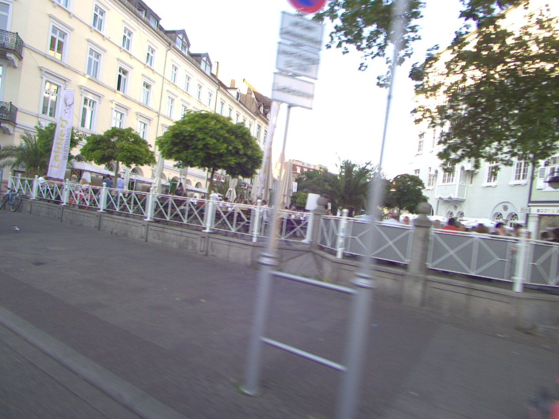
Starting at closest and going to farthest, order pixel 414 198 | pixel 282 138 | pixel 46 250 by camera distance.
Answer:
pixel 282 138 < pixel 46 250 < pixel 414 198

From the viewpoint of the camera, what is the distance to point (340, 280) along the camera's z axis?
6.96 m

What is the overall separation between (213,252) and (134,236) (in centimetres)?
328

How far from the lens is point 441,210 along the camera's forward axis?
106ft

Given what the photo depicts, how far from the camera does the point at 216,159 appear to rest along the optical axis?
9763mm

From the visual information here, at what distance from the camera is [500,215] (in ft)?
87.0

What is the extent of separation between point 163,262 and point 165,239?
242cm

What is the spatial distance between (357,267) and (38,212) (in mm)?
13316

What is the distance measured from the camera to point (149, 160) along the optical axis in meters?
13.3

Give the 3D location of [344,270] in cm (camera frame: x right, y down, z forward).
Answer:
(132, 120, 695)

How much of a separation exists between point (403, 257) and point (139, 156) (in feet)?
32.9

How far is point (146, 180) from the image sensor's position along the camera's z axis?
2685cm

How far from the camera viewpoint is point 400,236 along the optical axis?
21.4 feet

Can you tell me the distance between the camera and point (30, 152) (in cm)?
1969

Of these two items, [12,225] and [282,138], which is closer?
[282,138]

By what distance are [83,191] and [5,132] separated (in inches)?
496

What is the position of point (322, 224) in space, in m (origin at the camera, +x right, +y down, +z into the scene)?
(1.07, 0.35, 8.46)

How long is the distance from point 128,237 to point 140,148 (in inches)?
138

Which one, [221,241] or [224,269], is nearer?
[224,269]

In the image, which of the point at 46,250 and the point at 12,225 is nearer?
the point at 46,250

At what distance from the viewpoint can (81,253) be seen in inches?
300

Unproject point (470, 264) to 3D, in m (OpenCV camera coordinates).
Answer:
(3.30, 0.92, 5.84)

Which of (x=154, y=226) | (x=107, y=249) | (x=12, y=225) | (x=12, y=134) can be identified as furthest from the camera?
(x=12, y=134)
